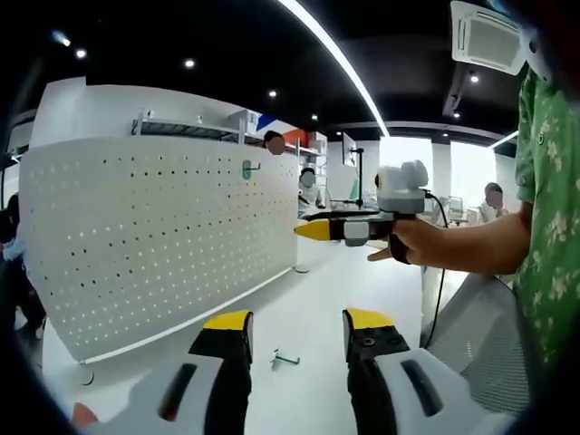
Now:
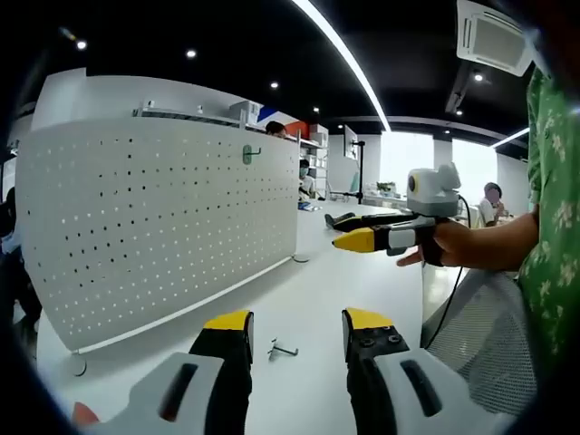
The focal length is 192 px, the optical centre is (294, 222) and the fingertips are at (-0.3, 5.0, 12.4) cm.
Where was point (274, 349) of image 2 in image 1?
[276, 358]
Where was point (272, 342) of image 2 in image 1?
[274, 352]
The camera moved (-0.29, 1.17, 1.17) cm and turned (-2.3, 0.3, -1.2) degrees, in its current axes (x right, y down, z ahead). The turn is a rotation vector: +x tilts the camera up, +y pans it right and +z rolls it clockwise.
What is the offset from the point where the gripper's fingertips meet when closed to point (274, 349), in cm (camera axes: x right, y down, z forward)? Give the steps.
Same point in image 1: (276, 358)
Lens distortion: too large to triangulate
Estimated depth: about 26.4 cm
Right of the camera: about -3.4 cm
Down from the camera: about 20.9 cm
From the fingertips = (right, down, depth) - fingertips = (-3.4, 20.9, 26.4) - (-0.3, 5.0, 12.4) = (-3.1, 15.9, 14.0) cm
Would the fingertips close on that exact spot? no
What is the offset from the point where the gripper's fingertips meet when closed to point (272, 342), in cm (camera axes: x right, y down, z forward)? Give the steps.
Same point in image 1: (274, 352)
Lens distortion: too large to triangulate
Estimated depth: about 27.7 cm
Right of the camera: about -3.8 cm
Down from the camera: about 20.4 cm
From the fingertips = (right, down, depth) - fingertips = (-3.8, 20.4, 27.7) - (-0.3, 5.0, 12.4) = (-3.5, 15.4, 15.3) cm
Would the fingertips close on that exact spot? no
